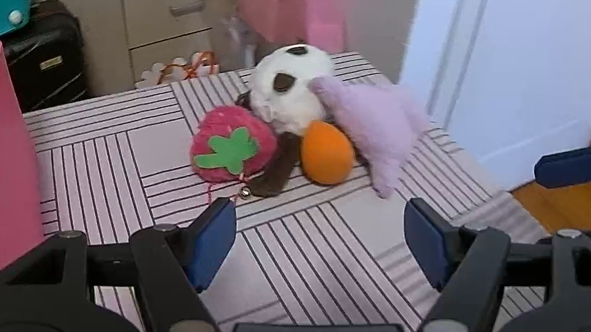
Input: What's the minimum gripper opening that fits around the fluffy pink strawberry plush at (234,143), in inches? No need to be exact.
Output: 2
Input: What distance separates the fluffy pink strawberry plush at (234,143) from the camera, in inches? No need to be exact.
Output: 12
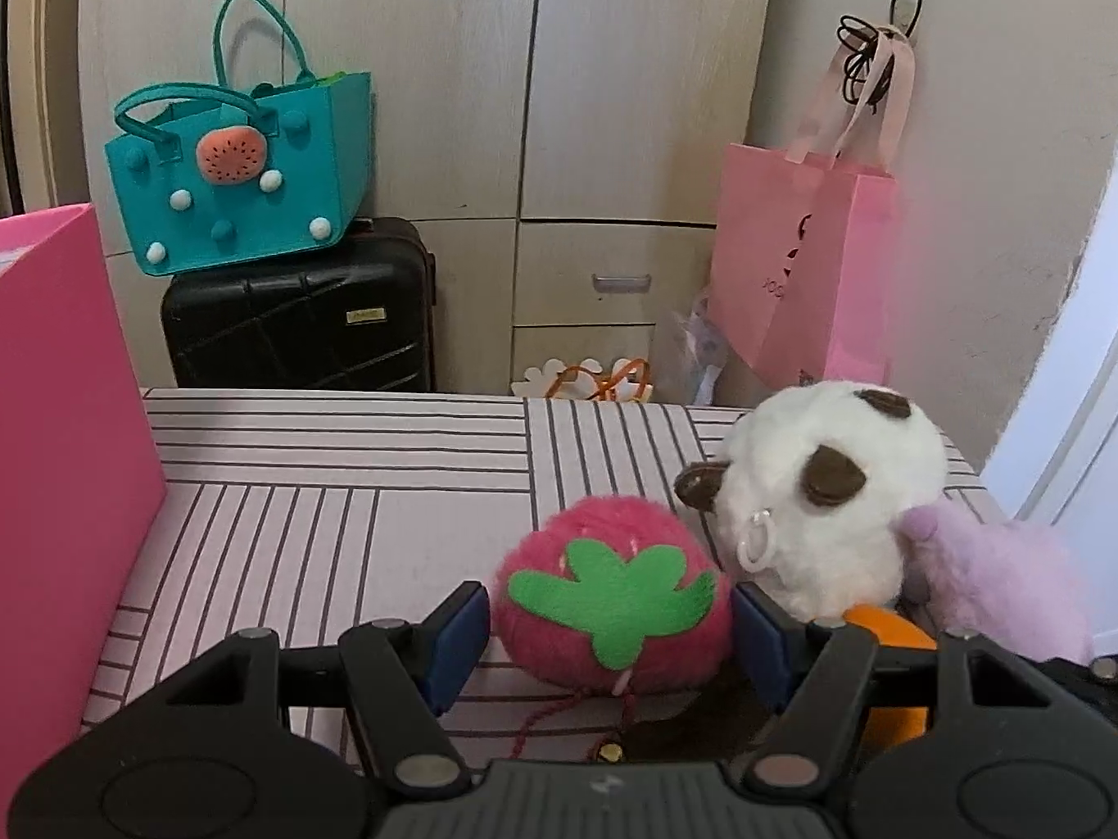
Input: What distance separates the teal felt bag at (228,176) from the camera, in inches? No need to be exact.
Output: 21
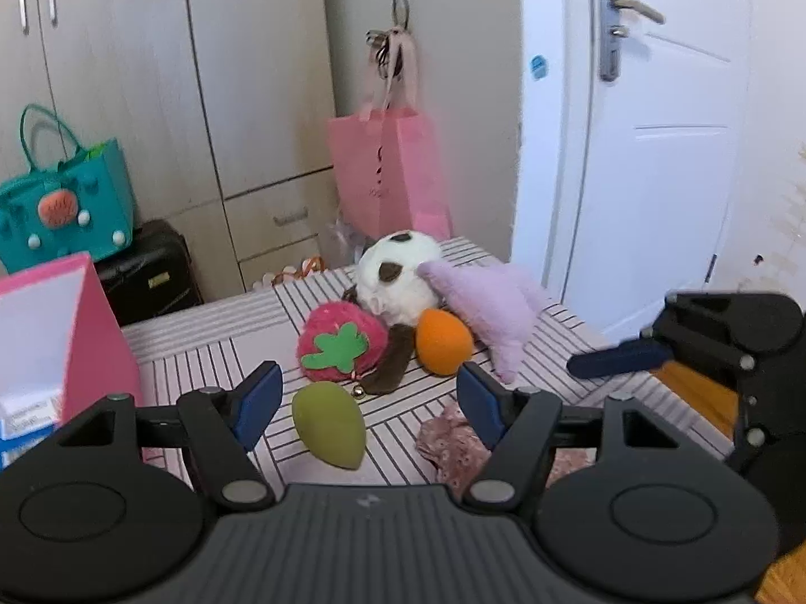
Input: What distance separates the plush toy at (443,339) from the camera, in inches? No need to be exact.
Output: 11
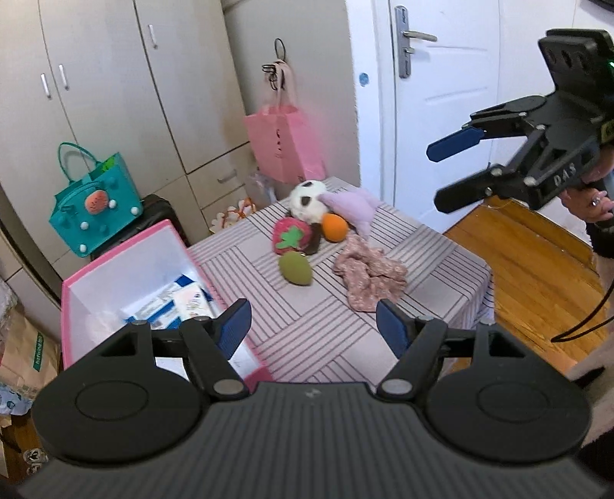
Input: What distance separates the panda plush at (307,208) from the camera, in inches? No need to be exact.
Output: 18
